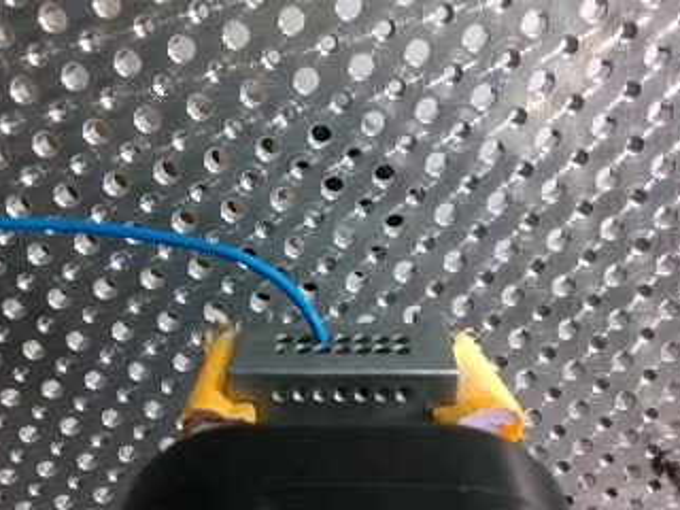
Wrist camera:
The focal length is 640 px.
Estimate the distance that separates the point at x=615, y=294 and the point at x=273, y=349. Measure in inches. 7.4 inches
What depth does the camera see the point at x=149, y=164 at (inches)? 9.5 inches
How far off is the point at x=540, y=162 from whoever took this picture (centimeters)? 23.9 centimeters
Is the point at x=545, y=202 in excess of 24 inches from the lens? no
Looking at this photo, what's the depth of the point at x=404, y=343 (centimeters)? 12.0 centimeters
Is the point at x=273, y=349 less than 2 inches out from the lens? no
